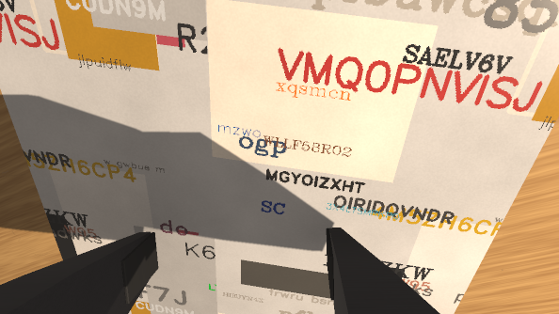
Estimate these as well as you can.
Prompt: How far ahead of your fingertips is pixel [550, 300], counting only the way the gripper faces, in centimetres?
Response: 0.7 centimetres

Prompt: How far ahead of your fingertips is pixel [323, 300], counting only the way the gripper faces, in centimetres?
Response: 2.1 centimetres

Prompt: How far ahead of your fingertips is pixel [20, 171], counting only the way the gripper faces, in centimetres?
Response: 0.8 centimetres

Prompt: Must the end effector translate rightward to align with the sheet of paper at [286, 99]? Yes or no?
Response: Yes

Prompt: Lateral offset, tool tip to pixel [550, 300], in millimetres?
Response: 145 millimetres to the right

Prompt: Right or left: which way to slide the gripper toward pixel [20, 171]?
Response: Left

